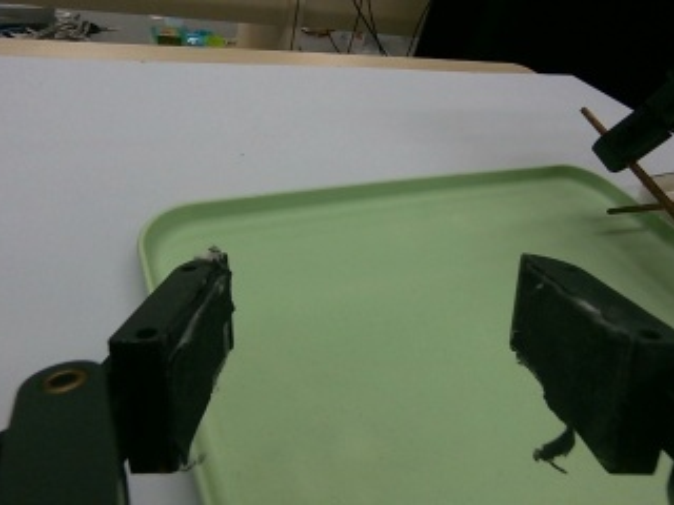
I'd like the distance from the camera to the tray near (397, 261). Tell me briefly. 26.8 centimeters or so.
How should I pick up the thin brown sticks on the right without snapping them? Gently, with a light grip
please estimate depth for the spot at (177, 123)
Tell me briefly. Approximately 34.2 centimeters.
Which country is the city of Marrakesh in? Morocco
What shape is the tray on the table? Rectangular with rounded corners
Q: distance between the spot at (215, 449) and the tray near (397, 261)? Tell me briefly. Straight line: 14.5 centimeters.
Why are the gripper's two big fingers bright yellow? They aren't; they're dark, nearly black
